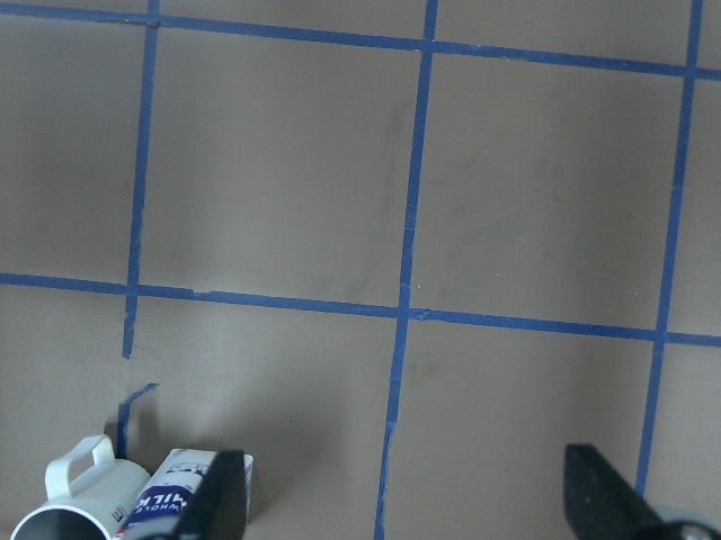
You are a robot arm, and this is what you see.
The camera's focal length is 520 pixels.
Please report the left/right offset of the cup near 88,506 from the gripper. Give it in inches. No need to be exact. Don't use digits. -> Nine inches to the left.
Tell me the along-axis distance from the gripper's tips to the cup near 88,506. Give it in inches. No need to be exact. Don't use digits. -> Nine inches.
